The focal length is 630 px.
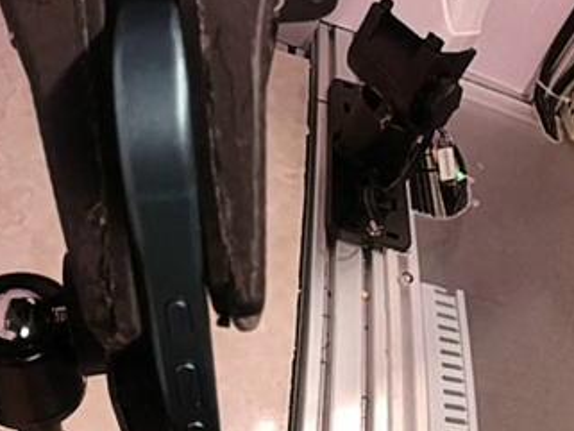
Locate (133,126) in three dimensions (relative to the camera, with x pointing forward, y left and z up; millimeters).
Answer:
(68, 17, 10)

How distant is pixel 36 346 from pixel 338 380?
0.912 feet

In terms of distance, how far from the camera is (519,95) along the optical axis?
74.0cm

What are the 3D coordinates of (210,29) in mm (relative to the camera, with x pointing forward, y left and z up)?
(73, 9, 22)

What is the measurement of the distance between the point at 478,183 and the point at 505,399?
0.746 ft

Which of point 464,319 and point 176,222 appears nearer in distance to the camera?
point 176,222

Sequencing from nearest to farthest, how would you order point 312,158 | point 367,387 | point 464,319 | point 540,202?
point 367,387 → point 464,319 → point 312,158 → point 540,202

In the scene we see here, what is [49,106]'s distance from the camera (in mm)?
71

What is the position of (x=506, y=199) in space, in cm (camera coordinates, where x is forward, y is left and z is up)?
(59.1, -21.4, 1.4)

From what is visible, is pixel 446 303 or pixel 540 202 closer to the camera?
pixel 446 303

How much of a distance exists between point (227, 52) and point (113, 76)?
1.4 cm

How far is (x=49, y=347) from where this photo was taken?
154mm

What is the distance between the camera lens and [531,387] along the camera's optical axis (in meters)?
0.451

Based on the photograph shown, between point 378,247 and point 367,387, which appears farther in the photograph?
point 378,247

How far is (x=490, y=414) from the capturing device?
423 mm

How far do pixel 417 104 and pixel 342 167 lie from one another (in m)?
0.097

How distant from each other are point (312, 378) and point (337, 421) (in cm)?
3.3

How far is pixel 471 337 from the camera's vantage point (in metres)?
0.463

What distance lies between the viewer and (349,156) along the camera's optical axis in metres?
0.529

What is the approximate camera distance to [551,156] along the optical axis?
0.676 m

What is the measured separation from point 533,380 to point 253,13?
1.490 ft

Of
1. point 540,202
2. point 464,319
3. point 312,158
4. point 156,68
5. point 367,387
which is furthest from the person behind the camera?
point 540,202

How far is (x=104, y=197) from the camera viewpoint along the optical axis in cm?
7.3
